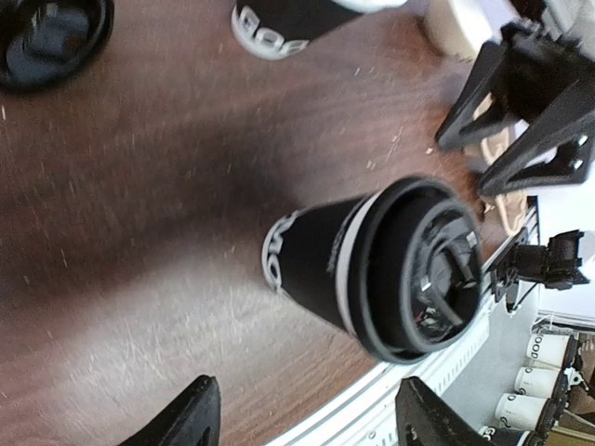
> Please tell me whether pixel (455,426) or pixel (73,163) is farther from the camera.
Pixel (73,163) is further.
> Estimate the camera's range to pixel (207,315). Use inches.
Roughly 7.5 inches.
> How far does pixel (408,136) lie from the point of view of this shot (inches)?
Pixel (408,136) sits about 12.0 inches away.
> Find the depth of pixel (257,179). Use inches.
About 8.3 inches from the camera.
